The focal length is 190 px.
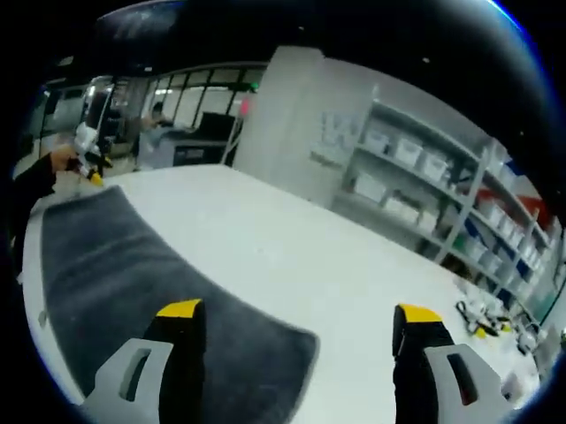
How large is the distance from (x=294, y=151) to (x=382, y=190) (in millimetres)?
1329

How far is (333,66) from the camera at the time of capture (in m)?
2.04

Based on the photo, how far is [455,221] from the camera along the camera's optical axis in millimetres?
1992

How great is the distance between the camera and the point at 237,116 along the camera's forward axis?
92.38 inches

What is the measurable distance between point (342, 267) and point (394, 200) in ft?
6.15

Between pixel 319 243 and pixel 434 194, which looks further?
pixel 434 194

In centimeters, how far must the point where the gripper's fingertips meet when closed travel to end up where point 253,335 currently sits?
17.4

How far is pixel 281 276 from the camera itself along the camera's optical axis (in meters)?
0.40

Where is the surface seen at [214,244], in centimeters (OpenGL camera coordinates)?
(-19.3, -5.6, -41.5)

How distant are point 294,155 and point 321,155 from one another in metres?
0.40

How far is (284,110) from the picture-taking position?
7.708 ft

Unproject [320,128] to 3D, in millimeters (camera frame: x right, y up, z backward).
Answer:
(344, 1282, -2385)

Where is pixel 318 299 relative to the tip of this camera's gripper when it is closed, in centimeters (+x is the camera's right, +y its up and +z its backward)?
(3.7, -11.1, -24.4)

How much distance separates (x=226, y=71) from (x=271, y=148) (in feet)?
8.30

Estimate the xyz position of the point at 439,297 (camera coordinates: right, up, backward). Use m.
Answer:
(0.542, -0.291, -0.515)

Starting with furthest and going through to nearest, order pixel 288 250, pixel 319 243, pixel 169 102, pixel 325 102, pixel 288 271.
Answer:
pixel 169 102 > pixel 325 102 > pixel 319 243 > pixel 288 250 > pixel 288 271

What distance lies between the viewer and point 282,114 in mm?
2374

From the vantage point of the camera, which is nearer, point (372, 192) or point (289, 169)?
point (372, 192)

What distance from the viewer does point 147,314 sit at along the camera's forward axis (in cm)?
18.6

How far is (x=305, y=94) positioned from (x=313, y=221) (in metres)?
2.29

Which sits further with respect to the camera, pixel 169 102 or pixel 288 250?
pixel 169 102

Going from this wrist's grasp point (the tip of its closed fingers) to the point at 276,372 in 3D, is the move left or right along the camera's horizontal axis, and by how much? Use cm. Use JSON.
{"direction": "left", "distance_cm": 3.7}

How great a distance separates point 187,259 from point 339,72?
9.625 ft

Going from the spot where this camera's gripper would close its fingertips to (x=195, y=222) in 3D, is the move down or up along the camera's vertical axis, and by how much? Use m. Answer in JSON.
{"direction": "up", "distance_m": 0.051}

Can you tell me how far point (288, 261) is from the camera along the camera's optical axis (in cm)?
46.3

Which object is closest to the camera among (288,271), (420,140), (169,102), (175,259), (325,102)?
(175,259)

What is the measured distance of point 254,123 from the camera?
2.49m
